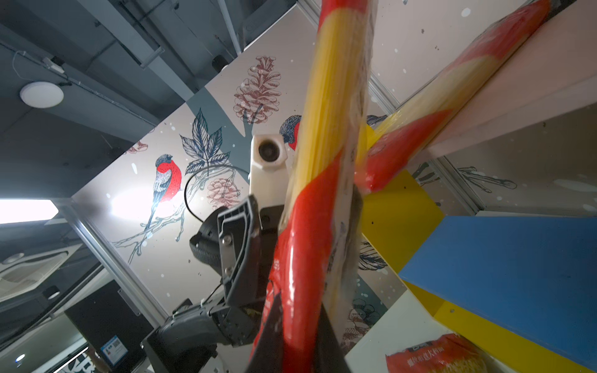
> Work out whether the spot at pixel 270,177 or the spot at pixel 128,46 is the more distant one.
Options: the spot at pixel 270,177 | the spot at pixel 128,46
the spot at pixel 128,46
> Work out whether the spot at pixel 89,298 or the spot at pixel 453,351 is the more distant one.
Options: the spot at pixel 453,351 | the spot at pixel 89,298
the spot at pixel 89,298
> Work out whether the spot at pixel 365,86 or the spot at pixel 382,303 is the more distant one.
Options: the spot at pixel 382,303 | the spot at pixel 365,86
the spot at pixel 382,303
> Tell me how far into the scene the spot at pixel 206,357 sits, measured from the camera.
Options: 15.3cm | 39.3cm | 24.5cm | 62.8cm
39.3cm
